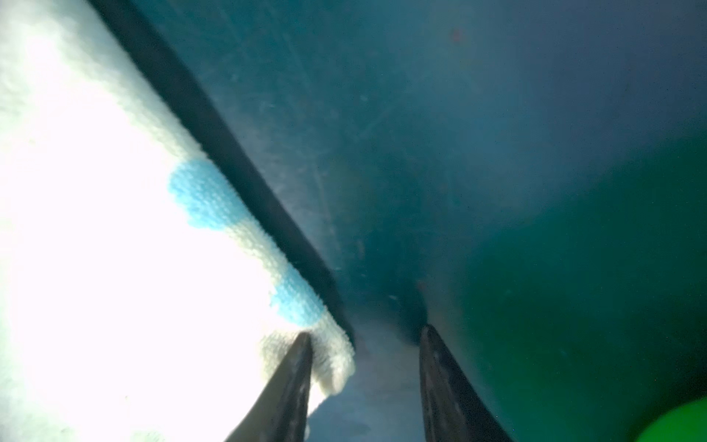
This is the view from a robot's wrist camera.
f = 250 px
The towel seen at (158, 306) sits 2.8 inches from the gripper's fingertips.
